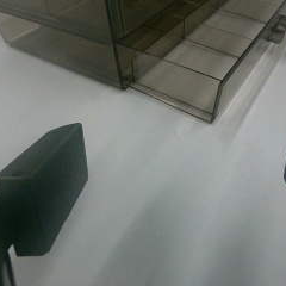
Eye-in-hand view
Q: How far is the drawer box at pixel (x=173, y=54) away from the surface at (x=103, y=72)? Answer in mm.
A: Approx. 68 millimeters
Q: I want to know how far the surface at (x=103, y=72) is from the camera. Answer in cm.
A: Approx. 18.5 centimeters
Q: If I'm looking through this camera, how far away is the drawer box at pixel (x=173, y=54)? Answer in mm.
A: Approx. 218 millimeters
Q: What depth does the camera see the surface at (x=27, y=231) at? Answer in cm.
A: Approx. 7.2 centimeters
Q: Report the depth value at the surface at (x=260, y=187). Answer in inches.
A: Approx. 5.0 inches
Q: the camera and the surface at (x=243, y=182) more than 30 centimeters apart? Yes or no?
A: No
